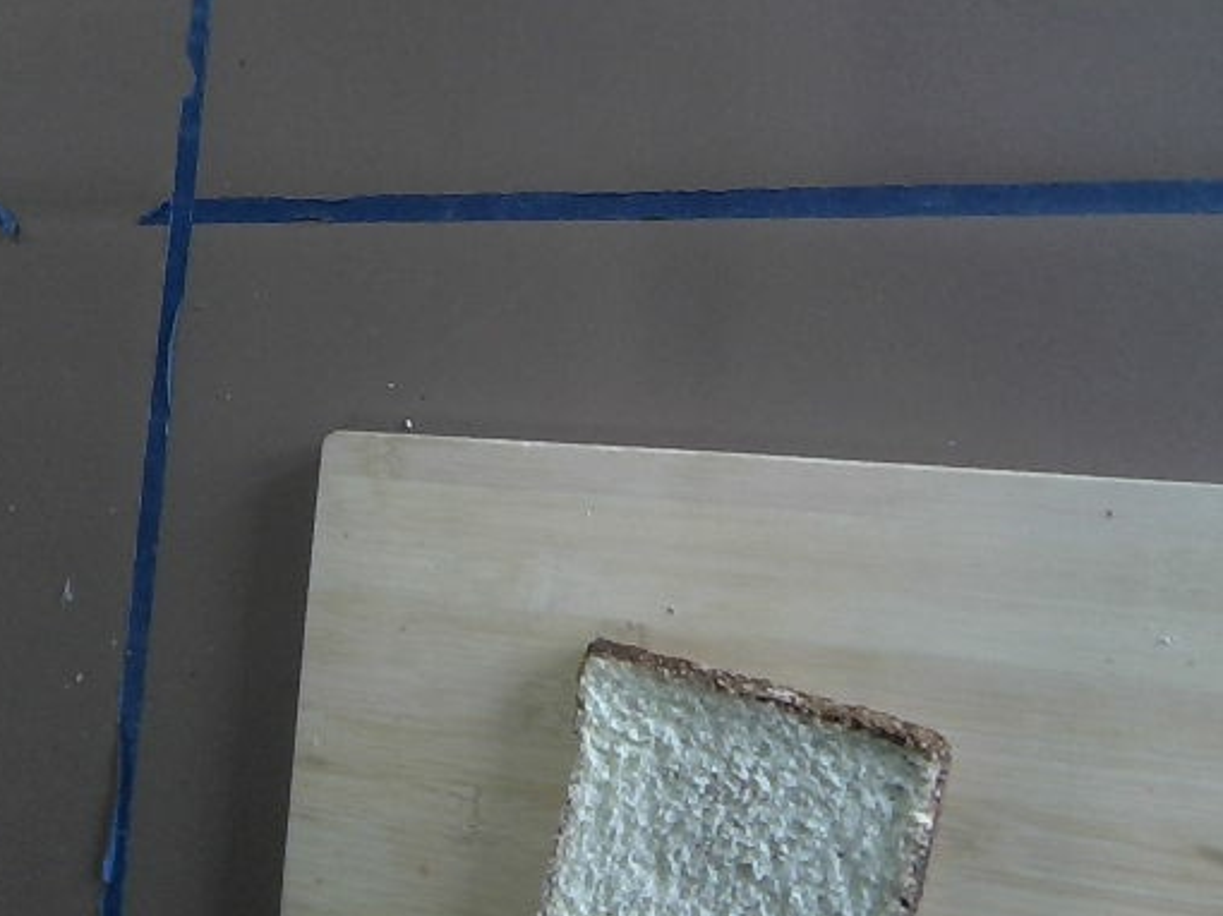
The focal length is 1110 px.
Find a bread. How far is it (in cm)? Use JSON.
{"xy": [746, 826], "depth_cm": 32.5}
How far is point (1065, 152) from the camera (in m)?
0.34
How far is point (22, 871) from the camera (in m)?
0.41
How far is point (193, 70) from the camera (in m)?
0.43
